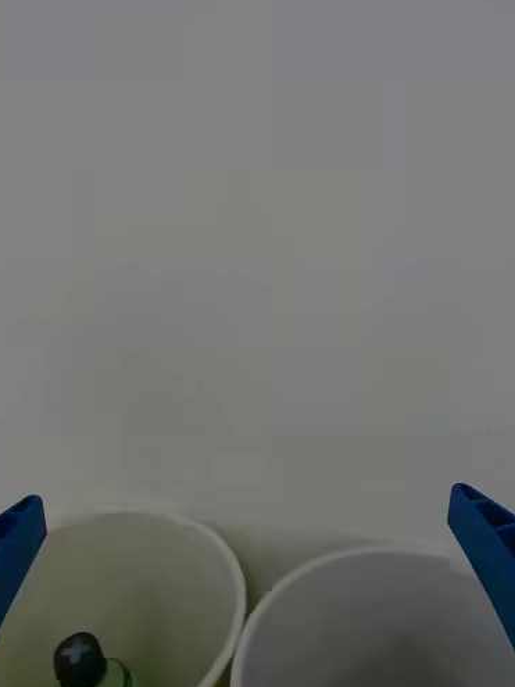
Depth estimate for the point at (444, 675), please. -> Roughly 38.7 cm
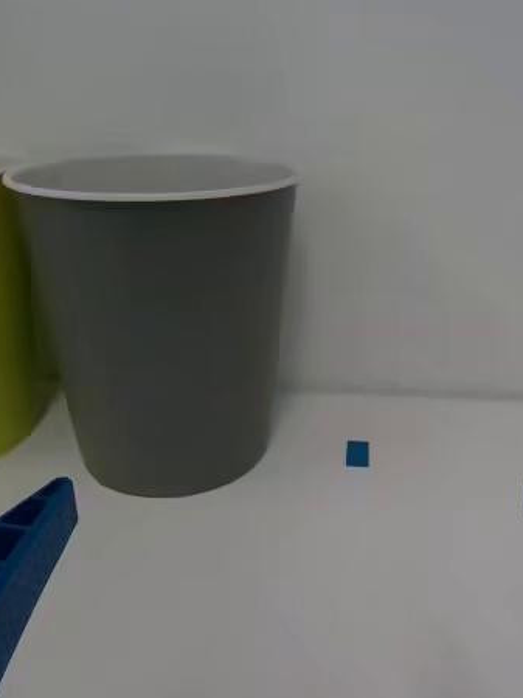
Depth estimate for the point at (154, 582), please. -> Roughly 38.8 cm
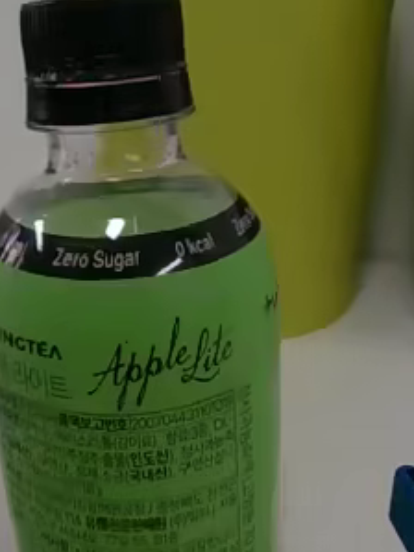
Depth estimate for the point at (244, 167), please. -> Roughly 40.2 cm
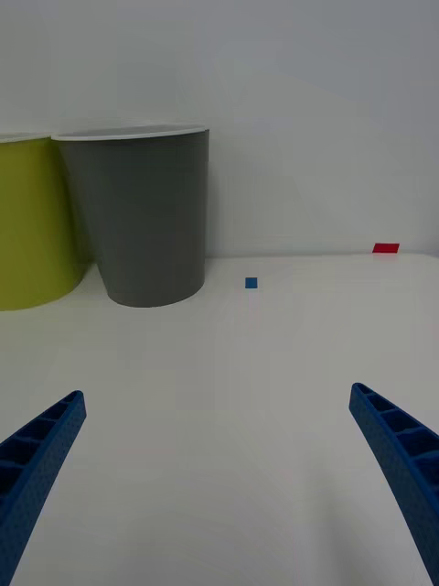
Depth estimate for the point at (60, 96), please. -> Roughly 54.4 cm
